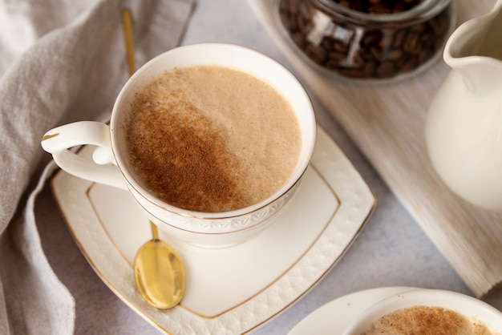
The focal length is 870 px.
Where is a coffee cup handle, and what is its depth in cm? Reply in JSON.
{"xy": [79, 163], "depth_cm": 39.3}
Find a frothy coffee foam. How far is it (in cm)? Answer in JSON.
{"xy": [212, 138], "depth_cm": 39.1}
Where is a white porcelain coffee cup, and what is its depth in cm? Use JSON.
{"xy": [121, 168], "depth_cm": 37.1}
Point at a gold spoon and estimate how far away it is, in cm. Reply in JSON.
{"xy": [155, 252], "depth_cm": 41.3}
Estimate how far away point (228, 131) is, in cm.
39.3
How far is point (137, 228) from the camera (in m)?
0.42
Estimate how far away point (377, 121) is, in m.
0.47
